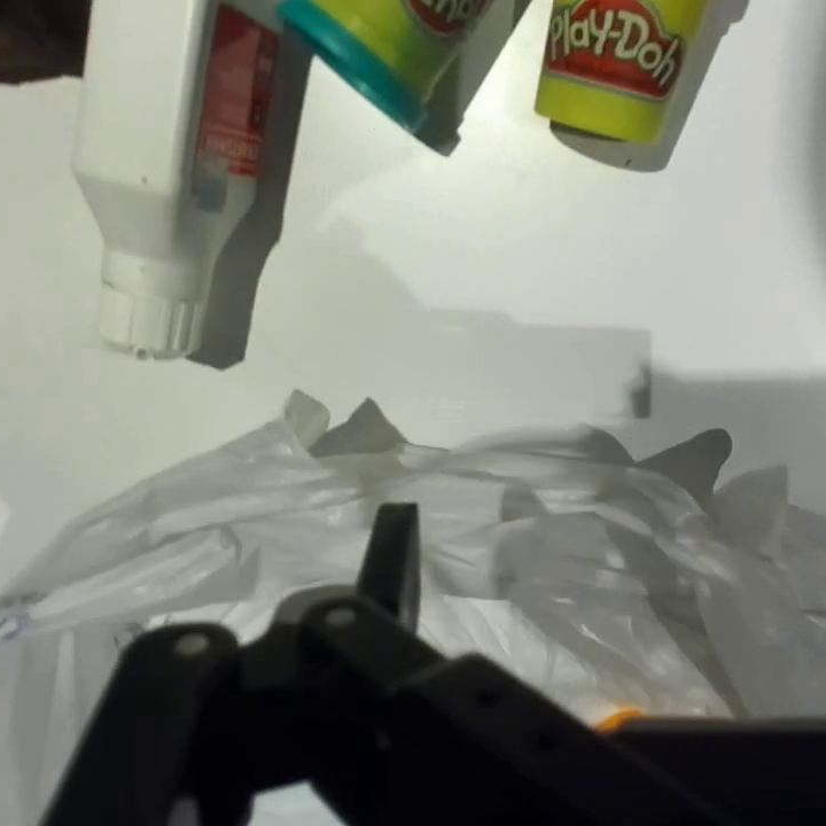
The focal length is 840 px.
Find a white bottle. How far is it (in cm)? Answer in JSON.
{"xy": [181, 53], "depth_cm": 22.2}
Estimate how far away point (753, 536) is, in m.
0.280
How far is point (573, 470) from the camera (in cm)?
27.7
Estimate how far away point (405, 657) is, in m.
0.104
